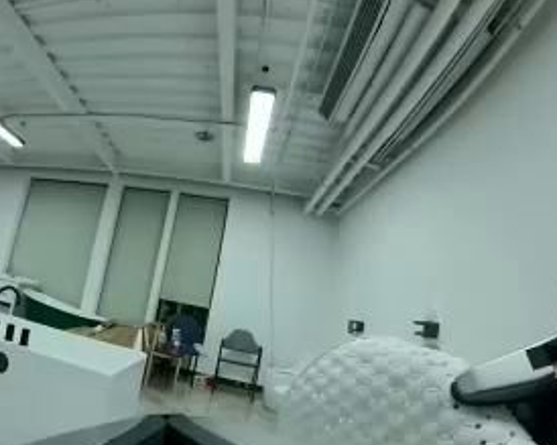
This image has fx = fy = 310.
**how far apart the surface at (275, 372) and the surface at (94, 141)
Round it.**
12ft

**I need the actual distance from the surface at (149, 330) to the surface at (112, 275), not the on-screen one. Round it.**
6ft

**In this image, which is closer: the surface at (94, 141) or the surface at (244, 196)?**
the surface at (94, 141)

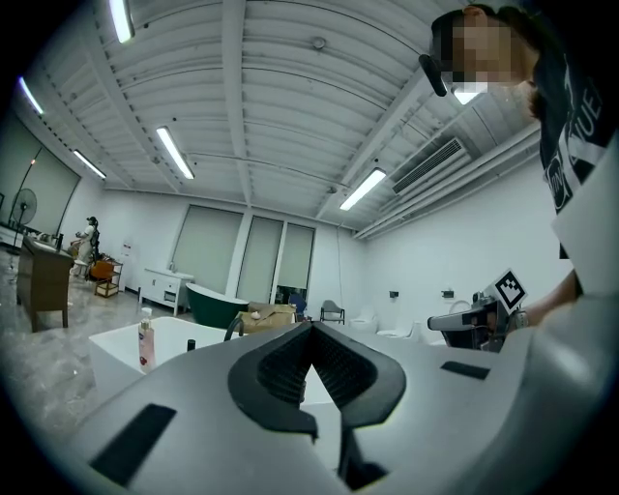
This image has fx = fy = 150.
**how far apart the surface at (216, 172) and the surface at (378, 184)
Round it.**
11ft

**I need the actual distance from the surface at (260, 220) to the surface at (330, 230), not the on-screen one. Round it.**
6ft

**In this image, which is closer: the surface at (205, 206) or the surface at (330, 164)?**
the surface at (330, 164)

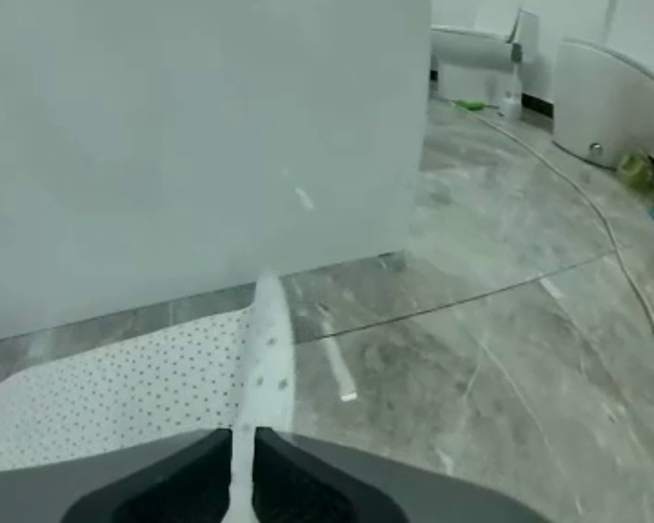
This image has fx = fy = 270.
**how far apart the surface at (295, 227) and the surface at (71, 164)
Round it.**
1ft

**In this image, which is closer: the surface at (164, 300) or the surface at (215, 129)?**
the surface at (215, 129)

